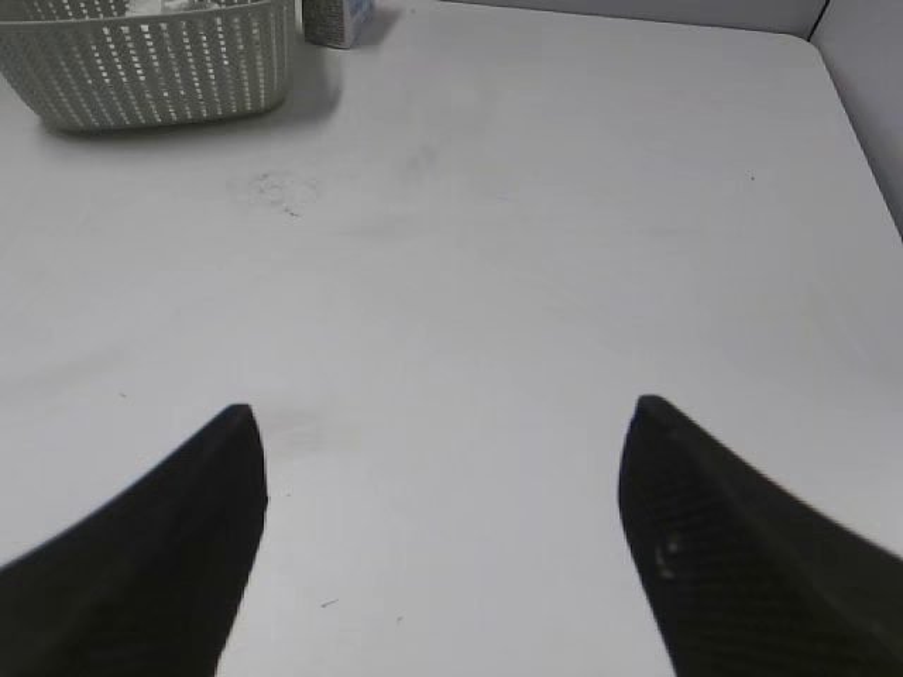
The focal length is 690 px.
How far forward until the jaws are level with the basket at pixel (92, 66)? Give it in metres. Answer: about 0.38 metres
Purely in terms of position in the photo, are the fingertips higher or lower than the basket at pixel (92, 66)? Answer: lower
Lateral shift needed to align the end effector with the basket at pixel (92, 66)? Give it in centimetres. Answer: left 22 centimetres
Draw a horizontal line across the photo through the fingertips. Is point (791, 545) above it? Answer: no
